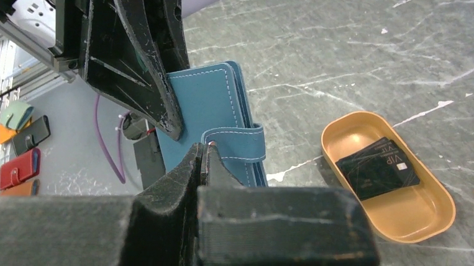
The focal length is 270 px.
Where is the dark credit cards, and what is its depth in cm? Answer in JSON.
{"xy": [378, 167], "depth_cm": 39.2}
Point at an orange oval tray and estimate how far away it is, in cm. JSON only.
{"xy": [425, 216], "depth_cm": 36.6}
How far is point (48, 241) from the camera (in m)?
0.030
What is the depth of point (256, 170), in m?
0.165
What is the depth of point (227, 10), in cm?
70.3
